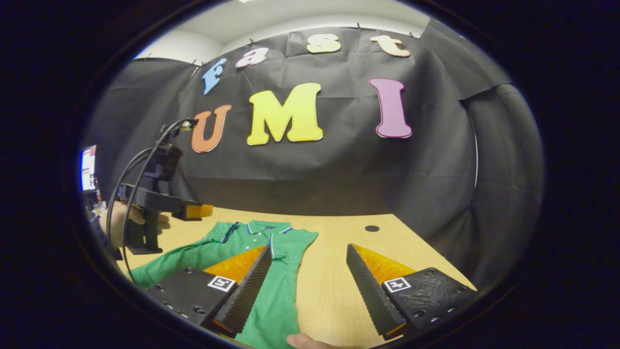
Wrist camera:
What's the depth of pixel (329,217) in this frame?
63.1 cm
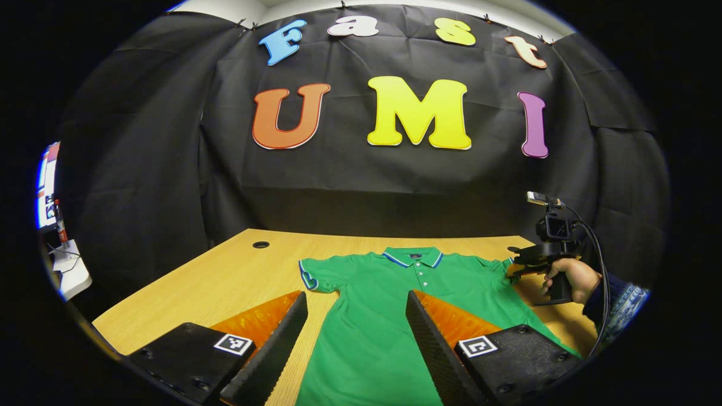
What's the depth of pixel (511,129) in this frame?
54.5 cm
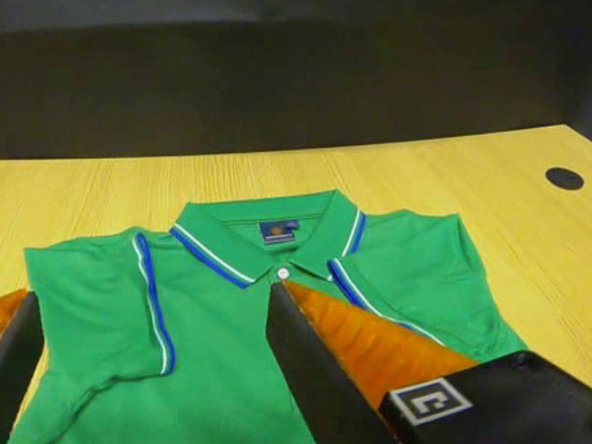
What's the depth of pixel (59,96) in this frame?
37.1 cm
